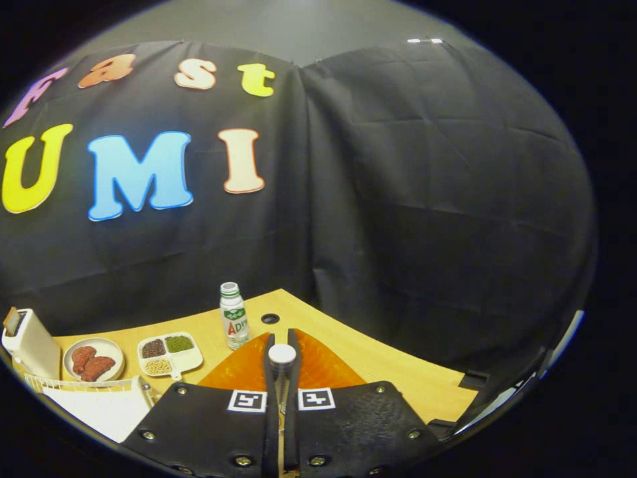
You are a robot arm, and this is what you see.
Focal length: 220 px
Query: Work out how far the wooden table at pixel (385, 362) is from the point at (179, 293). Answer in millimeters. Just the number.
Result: 671
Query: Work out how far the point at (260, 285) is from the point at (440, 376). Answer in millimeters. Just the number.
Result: 763
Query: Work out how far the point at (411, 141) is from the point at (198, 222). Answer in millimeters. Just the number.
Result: 822
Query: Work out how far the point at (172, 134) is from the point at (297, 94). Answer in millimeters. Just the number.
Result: 692
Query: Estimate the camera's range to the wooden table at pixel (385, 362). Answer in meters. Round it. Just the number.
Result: 0.39
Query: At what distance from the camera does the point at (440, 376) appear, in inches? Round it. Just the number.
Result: 12
